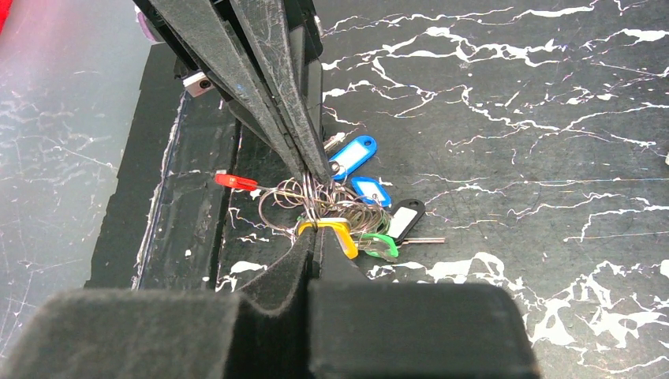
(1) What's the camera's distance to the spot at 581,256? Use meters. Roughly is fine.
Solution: about 0.23 meters
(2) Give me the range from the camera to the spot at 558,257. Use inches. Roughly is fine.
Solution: about 9 inches
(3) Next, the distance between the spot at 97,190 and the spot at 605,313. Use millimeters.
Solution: about 428 millimeters
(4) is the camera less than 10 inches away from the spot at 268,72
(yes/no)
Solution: yes
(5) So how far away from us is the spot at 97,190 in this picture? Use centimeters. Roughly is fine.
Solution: about 33 centimeters
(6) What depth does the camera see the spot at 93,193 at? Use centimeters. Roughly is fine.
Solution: about 33 centimeters
